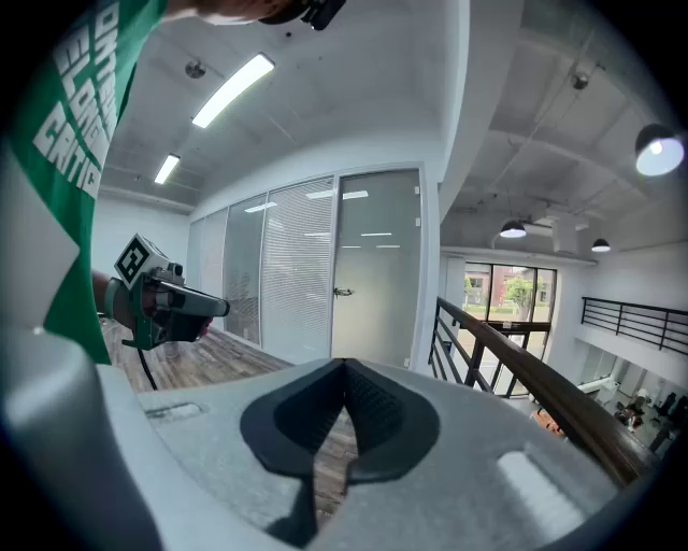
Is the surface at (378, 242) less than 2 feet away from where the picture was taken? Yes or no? no
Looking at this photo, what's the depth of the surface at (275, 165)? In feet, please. around 6.5 feet
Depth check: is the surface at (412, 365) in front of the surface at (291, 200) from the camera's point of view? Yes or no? yes
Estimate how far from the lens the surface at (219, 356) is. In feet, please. around 5.5 feet
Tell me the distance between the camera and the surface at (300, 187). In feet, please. around 6.0 feet
